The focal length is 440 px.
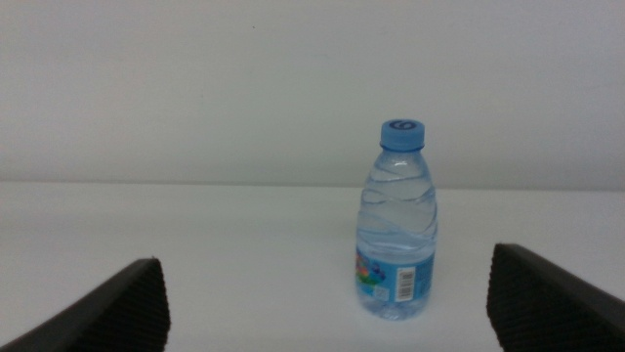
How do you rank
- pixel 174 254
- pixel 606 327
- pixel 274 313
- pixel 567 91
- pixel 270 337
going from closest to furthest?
pixel 606 327, pixel 270 337, pixel 274 313, pixel 174 254, pixel 567 91

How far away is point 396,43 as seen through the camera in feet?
1.901

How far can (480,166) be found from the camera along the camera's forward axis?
2.136 feet

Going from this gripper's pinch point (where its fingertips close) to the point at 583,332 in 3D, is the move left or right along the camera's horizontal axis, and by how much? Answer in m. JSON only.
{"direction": "right", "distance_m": 0.043}

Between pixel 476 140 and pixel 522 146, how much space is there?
2.62 inches

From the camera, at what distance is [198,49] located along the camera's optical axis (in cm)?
60.3

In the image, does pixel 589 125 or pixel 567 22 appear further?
pixel 589 125

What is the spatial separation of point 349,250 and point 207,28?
0.347 m

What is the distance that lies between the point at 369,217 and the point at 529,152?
39.8 centimetres

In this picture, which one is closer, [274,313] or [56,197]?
[274,313]

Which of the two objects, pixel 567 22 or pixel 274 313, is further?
pixel 567 22

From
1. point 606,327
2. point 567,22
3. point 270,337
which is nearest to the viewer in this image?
point 606,327

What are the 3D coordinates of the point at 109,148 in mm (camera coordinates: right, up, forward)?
(-308, 42, 679)

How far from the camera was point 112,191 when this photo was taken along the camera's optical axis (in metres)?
0.599

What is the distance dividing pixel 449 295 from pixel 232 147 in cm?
38.4

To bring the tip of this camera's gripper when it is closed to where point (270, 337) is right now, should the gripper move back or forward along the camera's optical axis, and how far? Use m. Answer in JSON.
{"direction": "forward", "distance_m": 0.253}

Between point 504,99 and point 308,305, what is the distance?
1.307ft

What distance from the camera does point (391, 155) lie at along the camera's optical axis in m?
0.336

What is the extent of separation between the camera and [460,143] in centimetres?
63.7

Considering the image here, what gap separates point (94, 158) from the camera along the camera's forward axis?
689 millimetres

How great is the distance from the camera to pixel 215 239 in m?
0.497

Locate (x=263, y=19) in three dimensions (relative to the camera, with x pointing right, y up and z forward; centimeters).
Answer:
(-6.3, 20.4, 57.9)

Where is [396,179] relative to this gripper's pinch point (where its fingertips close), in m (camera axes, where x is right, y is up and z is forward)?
(0.058, 0.028, 0.217)

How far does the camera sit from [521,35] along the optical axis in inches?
22.23

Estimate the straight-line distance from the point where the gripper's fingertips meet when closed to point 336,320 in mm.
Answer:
290

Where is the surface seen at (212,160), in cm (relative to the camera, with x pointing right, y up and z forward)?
(-15.2, 2.2, 67.7)

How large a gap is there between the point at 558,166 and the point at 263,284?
0.471 metres
